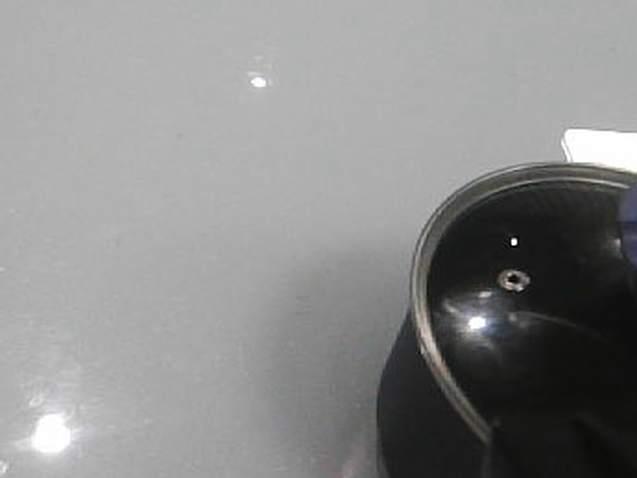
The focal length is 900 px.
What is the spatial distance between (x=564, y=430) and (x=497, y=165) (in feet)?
1.482

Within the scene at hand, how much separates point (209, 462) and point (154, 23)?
31.9 cm

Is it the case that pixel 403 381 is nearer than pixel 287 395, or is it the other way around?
pixel 403 381

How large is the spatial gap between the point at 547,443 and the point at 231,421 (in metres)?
0.301

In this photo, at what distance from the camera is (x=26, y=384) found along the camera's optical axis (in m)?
0.382

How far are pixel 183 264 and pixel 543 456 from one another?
35.8 centimetres

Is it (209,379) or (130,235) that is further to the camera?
(130,235)

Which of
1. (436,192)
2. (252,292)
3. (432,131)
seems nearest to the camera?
(252,292)

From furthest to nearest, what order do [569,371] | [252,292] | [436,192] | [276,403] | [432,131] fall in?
[432,131]
[436,192]
[252,292]
[276,403]
[569,371]

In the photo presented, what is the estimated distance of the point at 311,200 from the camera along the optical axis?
1.616ft

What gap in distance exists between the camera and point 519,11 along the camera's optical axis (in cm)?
66.4

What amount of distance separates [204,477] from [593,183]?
8.18 inches

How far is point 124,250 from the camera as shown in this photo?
1.461 feet

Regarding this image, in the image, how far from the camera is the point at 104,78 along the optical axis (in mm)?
534

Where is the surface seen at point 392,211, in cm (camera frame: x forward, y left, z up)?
(49.8, -4.0, 1.5)

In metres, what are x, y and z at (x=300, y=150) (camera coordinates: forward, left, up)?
(0.520, 0.011, 0.051)

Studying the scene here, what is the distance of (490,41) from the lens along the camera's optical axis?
24.90 inches

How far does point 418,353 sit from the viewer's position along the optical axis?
0.330 m

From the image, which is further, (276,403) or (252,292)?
(252,292)

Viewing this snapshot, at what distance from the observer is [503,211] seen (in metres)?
0.400

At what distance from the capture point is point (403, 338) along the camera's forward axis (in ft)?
1.180

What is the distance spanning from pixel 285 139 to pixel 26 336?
197mm

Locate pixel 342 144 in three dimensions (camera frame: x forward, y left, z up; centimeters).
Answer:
(53.1, -1.4, 5.5)
